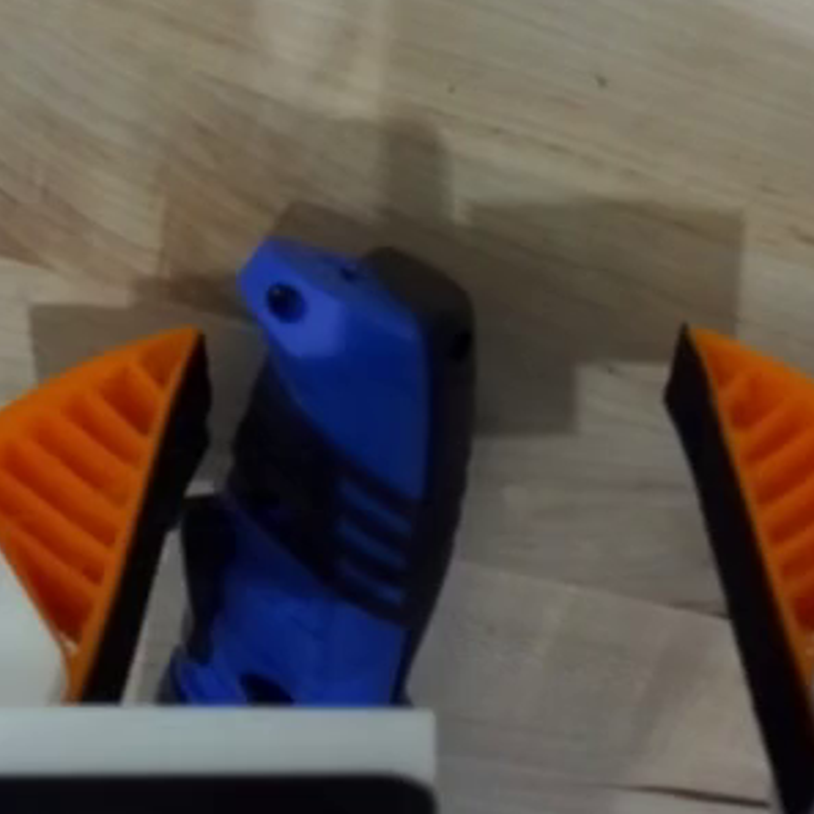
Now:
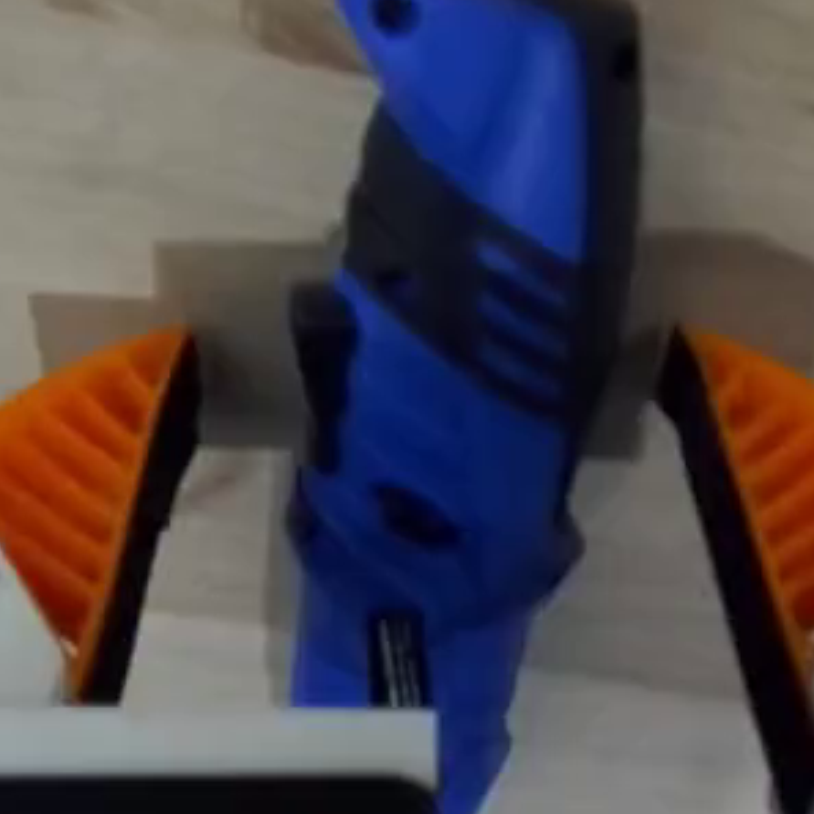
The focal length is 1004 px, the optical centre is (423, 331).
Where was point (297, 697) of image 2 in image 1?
out of view
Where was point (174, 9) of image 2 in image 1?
[101, 263]
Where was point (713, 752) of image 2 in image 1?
out of view
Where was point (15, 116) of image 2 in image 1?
out of view
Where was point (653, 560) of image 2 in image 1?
[477, 728]
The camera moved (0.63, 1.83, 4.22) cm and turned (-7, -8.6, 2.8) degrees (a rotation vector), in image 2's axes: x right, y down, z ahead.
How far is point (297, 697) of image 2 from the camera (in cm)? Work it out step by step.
Same point in image 1: out of view, so can't triangulate
Depth by eye ≈ 23.1 cm
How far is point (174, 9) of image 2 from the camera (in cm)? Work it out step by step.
Same point in image 1: (101, 263)
Lens distortion: small
Without the rotation = (101, 263) rotated by (7, 8.6, -2.8) degrees = (252, 155)
Disparity in y = 155 - 9 = 146 px
Pixels from centre = 155 - 331 = -176 px
Depth = (focal length · move down - pixels from centre · move ahead) / disparity = (1004 · 1.83 - (-176) · 4.22) / 146 = (1837.32 - (-742.72)) / 146 = 2580.04 / 146 = 17.7 cm
